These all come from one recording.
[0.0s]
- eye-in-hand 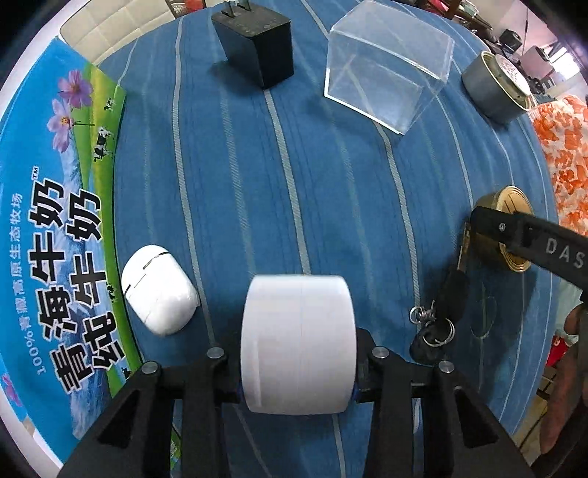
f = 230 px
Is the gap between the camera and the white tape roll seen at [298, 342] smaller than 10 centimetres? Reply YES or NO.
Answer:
YES.
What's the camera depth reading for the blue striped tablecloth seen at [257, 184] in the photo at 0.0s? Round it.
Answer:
14 centimetres.
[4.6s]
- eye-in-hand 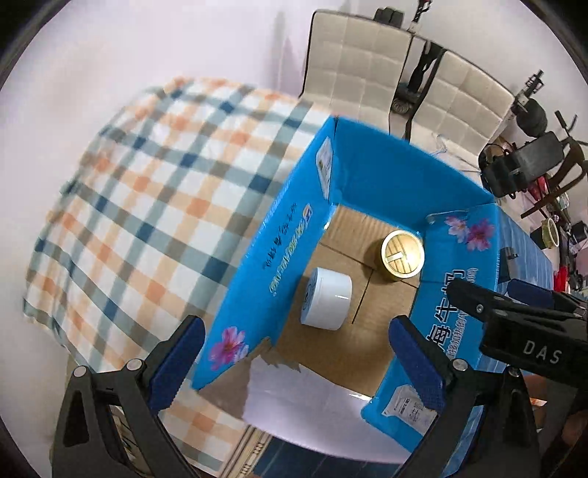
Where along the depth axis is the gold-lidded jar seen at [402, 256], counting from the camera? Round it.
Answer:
26 centimetres.
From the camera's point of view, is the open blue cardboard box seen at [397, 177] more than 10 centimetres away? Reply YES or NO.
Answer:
YES.
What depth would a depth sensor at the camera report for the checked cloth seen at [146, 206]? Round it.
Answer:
32 centimetres.
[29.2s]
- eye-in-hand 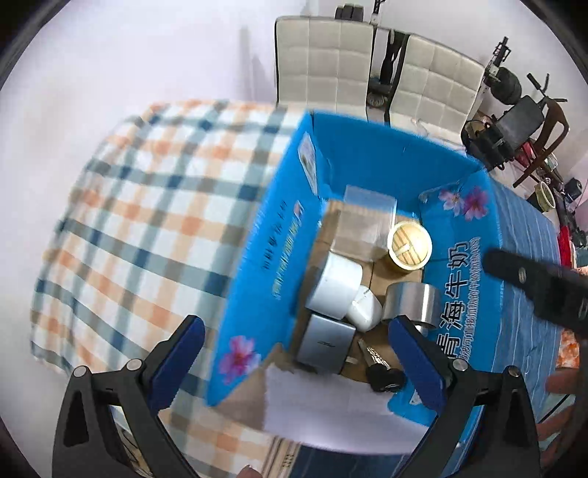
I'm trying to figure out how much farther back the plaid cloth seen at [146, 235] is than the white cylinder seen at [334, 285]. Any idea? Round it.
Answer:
10 centimetres.
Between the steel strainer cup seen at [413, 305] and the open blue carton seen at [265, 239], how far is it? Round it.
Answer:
17 centimetres.
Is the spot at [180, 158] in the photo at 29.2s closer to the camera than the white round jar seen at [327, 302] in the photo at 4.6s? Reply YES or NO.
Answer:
NO.
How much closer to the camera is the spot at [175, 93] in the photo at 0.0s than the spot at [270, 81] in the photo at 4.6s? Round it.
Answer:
67 centimetres.
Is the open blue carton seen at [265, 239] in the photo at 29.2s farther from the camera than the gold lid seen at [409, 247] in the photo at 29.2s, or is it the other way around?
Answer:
The gold lid.
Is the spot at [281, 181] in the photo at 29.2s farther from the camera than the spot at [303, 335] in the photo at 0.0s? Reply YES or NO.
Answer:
YES.
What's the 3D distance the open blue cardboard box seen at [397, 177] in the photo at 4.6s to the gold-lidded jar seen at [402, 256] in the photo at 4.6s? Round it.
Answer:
10 centimetres.
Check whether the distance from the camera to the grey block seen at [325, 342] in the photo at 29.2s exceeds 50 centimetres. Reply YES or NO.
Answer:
NO.
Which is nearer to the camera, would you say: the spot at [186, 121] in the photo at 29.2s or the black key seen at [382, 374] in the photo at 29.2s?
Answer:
The black key seen at [382, 374] in the photo at 29.2s.
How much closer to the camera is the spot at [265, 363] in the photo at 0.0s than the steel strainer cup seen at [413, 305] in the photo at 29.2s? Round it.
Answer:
15 centimetres.
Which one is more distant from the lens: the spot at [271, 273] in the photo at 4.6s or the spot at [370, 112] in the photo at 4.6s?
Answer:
The spot at [370, 112] in the photo at 4.6s.
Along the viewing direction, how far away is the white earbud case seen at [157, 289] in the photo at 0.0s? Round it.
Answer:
11 centimetres.
